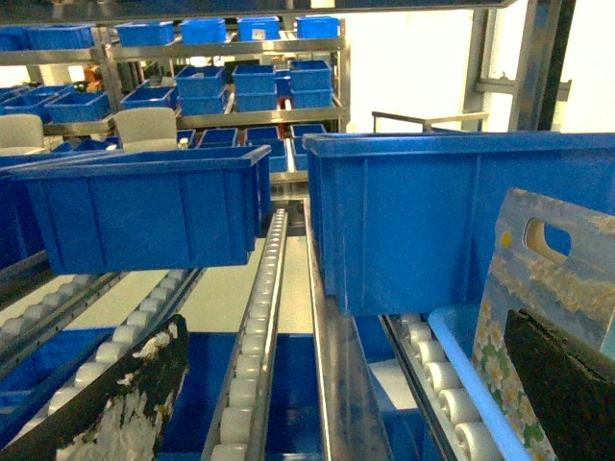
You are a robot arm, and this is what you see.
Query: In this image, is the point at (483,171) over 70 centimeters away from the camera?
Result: no
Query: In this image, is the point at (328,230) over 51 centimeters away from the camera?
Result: no
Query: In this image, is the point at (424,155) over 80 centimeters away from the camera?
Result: no
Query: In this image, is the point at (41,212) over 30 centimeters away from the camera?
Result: yes
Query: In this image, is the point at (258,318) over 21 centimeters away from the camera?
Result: yes
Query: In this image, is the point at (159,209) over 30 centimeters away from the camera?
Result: yes
